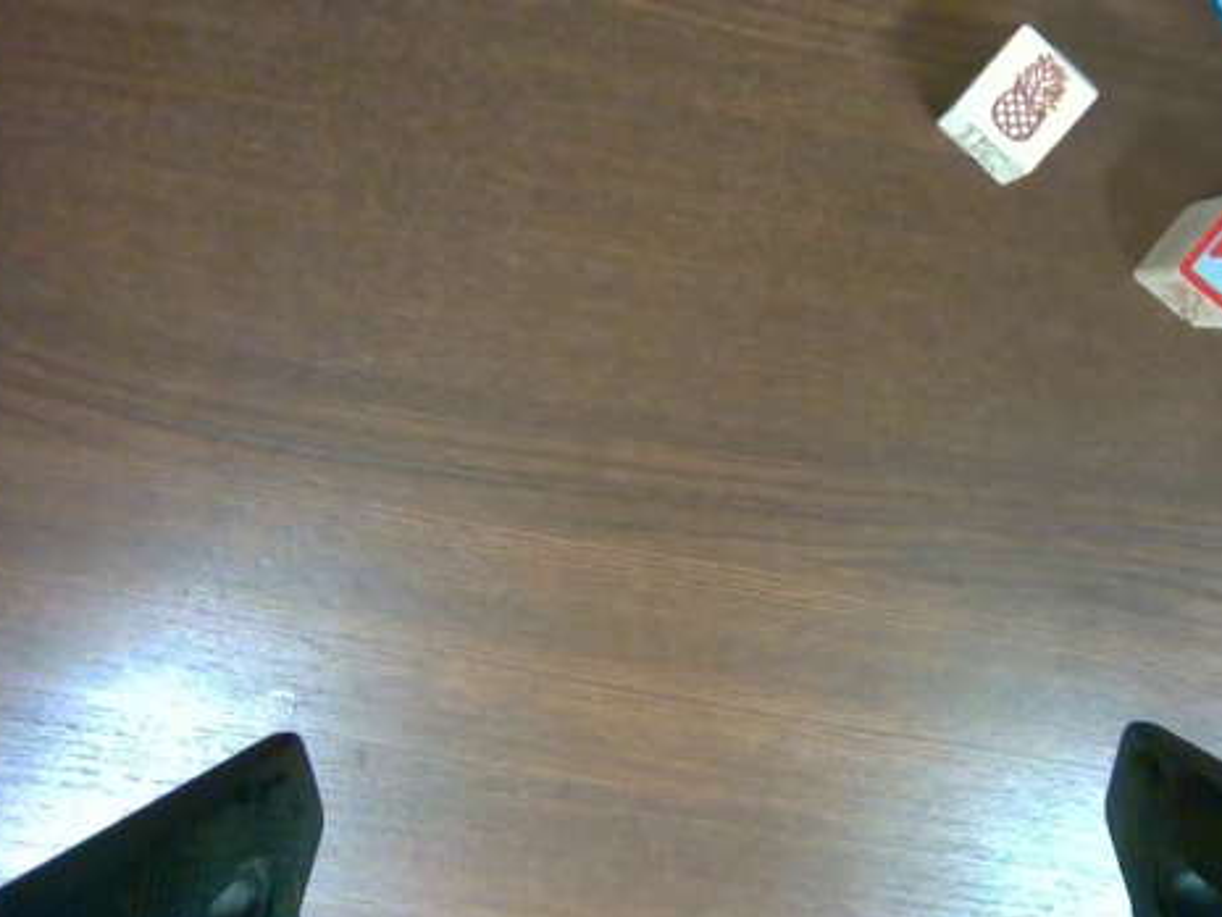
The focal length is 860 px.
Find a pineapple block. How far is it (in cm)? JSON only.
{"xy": [1028, 95], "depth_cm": 24.9}
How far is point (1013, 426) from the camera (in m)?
0.297
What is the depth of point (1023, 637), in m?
0.311
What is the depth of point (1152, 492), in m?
0.300
